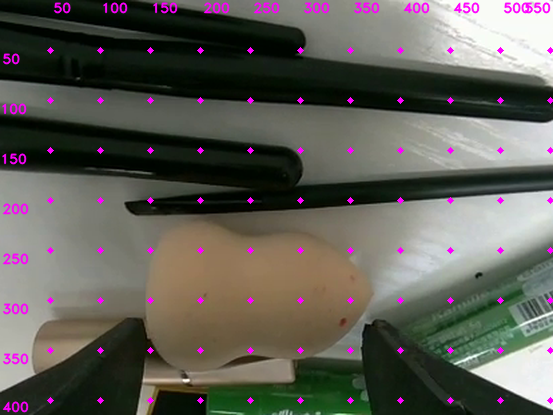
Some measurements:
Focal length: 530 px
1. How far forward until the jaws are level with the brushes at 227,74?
2.5 centimeters
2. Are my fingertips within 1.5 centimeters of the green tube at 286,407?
no
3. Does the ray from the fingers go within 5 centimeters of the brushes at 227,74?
no
